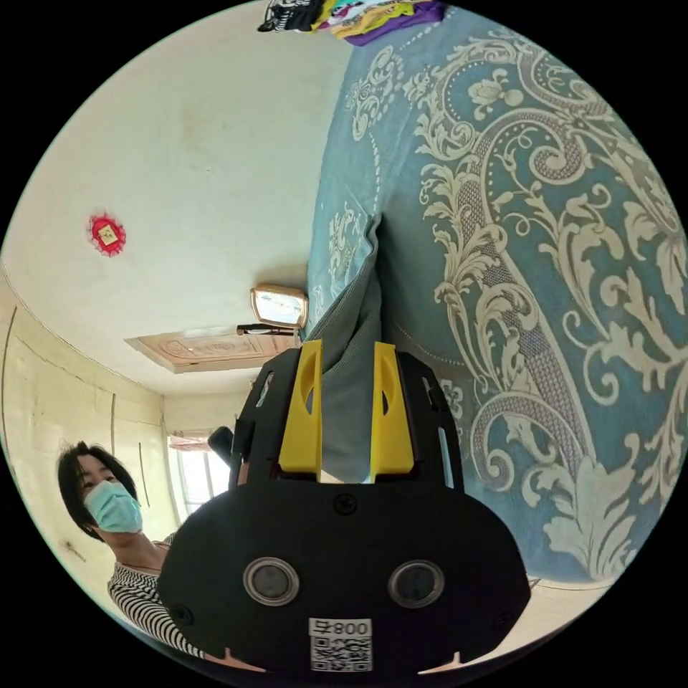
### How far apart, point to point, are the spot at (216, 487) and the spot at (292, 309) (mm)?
The distance is about 3789 mm.

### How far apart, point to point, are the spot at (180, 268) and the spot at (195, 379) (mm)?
The distance is about 2317 mm.

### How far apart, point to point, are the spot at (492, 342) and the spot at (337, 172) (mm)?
The distance is about 593 mm.

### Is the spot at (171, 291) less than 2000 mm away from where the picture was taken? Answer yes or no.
yes

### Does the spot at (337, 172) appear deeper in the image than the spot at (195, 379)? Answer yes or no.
no

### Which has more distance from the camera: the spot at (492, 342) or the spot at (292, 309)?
The farther one is the spot at (292, 309).

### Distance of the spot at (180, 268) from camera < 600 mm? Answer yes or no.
no

